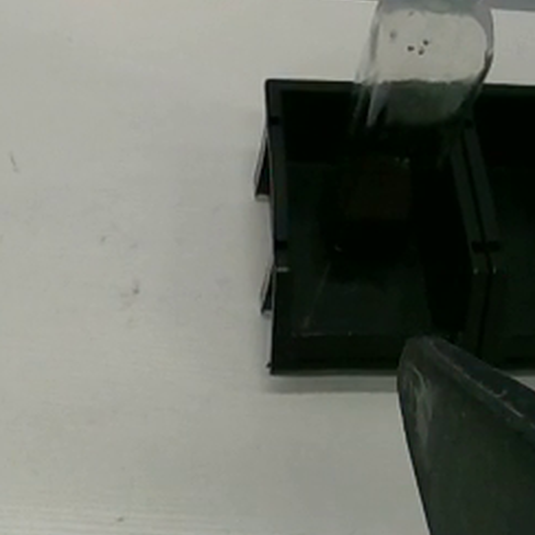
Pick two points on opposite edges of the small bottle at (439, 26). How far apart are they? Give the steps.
Physical size ≈ 5.8 cm
Edge pixels: (375, 8), (492, 41)
Size in the image = √((492 − 375)² + (41 − 8)²) = 122 px
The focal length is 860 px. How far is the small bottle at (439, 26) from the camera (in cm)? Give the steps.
Distance = focal length × physical size / size in the image = 860 × 5.8 / 122 = 40.9 cm
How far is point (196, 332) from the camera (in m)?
0.541
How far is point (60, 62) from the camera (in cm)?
65.8
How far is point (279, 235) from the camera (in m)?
0.488
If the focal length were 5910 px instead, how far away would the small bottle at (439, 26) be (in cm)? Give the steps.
Distance = focal length × physical size / size in the image = 5910 × 5.8 / 122 = 281.0 cm
